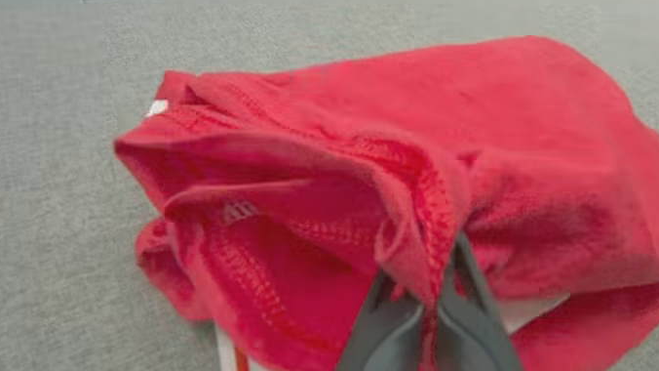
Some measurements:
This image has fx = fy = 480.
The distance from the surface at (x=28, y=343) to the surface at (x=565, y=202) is 15.9 centimetres.
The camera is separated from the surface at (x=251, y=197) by 12.4 centimetres.
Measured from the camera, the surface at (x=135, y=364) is 14.5 centimetres away.
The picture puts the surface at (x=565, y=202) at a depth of 12.1 centimetres.
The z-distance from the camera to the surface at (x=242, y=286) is 12.7 centimetres.
